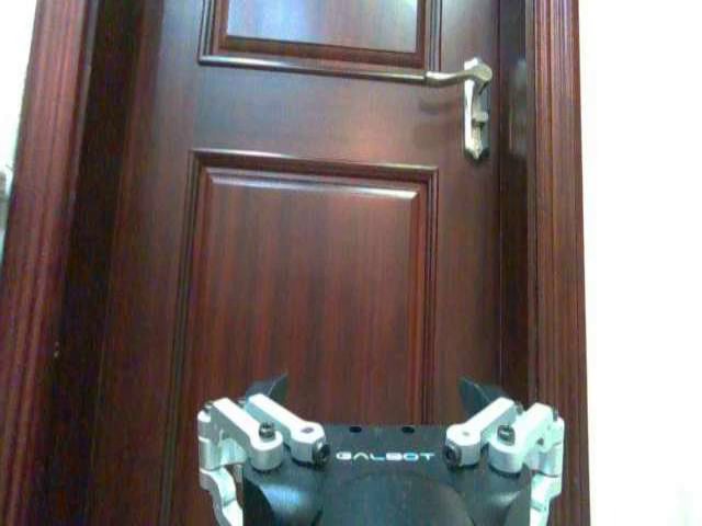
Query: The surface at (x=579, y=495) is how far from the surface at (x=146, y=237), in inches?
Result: ~29 in
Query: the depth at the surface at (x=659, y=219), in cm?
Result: ~55 cm
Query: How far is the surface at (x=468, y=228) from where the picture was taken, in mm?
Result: ~634 mm
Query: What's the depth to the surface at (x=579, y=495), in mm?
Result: ~474 mm
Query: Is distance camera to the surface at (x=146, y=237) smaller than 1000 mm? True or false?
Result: true
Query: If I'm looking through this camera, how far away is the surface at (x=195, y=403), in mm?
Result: ~583 mm
